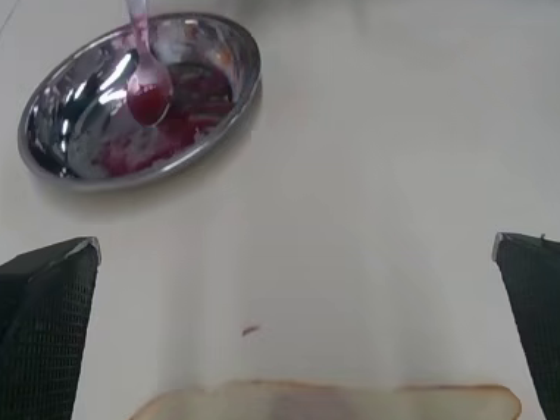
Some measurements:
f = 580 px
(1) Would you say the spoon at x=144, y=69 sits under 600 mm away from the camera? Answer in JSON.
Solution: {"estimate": true}
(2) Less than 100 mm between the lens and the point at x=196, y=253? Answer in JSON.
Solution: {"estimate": false}
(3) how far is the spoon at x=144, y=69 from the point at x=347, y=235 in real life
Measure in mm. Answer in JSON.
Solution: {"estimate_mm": 173}
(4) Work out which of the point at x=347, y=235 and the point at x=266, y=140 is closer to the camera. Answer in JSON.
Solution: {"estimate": "point at x=347, y=235"}
